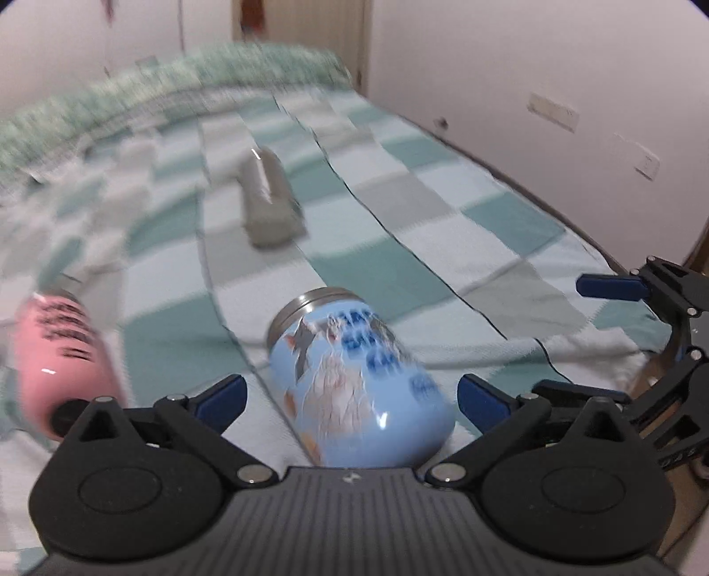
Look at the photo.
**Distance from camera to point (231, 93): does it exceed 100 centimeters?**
no

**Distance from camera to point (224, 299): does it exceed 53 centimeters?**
no

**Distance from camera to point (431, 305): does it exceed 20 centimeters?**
yes

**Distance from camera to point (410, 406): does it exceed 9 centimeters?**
yes

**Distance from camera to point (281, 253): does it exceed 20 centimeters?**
yes

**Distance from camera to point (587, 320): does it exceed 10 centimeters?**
yes

